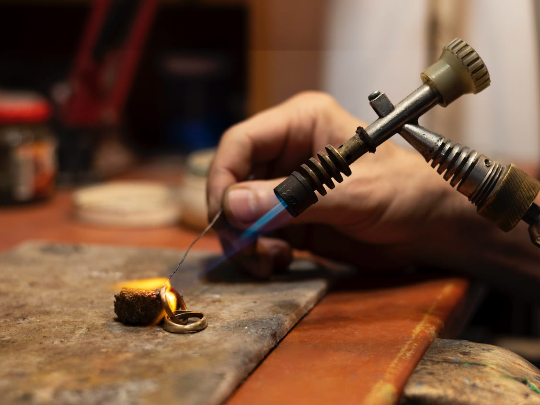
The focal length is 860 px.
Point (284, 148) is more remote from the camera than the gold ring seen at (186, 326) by 15 centimetres.
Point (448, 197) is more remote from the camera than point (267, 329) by 12 centimetres.
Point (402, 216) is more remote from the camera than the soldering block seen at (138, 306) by 10 centimetres.
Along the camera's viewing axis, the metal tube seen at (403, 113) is 39 centimetres out.
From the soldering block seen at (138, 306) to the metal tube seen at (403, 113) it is 15 centimetres.
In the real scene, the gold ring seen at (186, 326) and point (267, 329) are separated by 4 centimetres, point to point.
